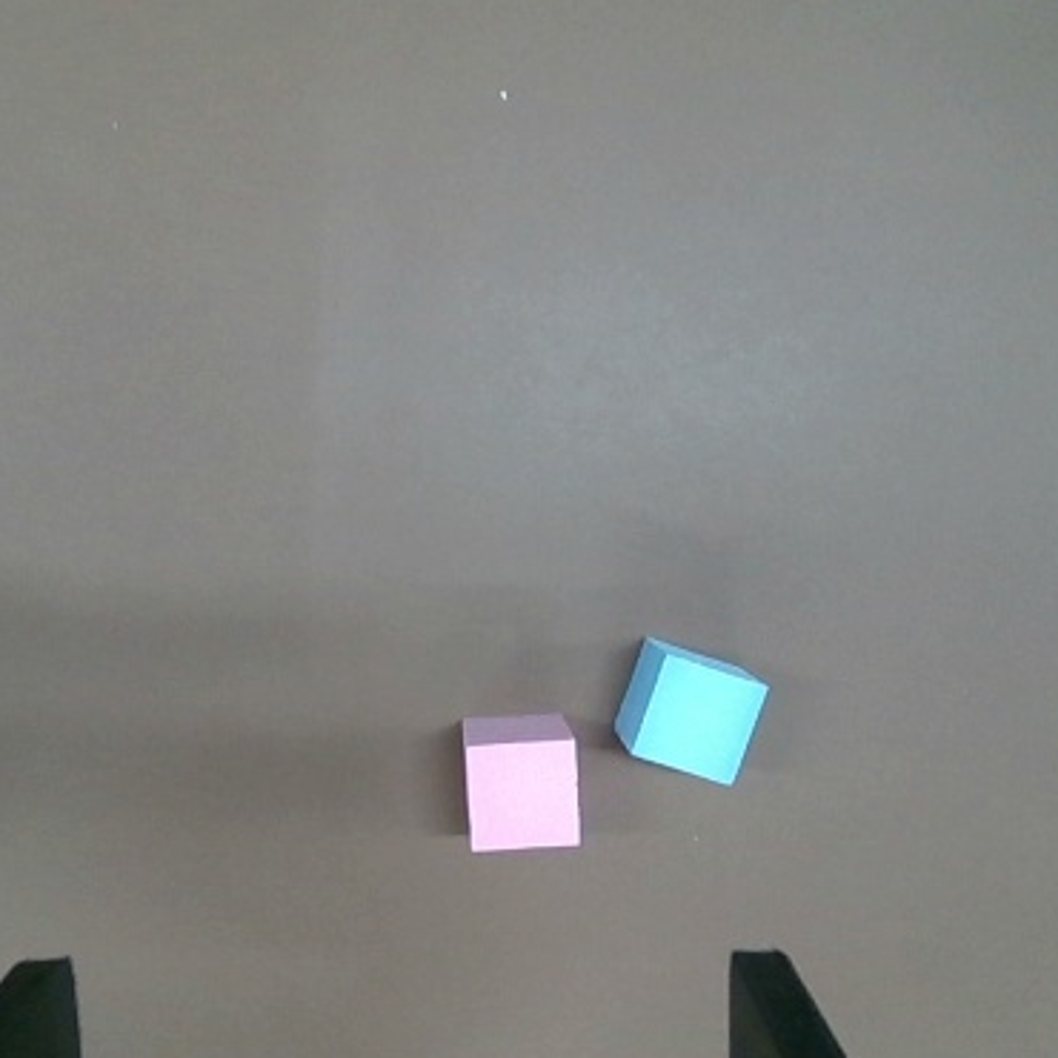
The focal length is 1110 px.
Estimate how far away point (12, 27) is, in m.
0.611
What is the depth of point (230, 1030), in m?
0.676
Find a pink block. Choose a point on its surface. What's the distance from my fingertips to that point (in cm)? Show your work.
Where the fingertips would meet: pixel (405, 973), depth ≈ 16.4 cm
Pink block: pixel (518, 759), depth ≈ 60.4 cm
Ahead = object depth - fingertip depth = 60.4 - 16.4 = 44.0 cm
Right of the fingertips ≈ 3.3 cm
Down from the fingertips ≈ 4.3 cm
Straight-line distance = sqrt(ahead^2 + right^2 + down^2) = sqrt(44.0^2 + 3.3^2 + 4.3^2) = 44.3 cm
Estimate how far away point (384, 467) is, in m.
0.644
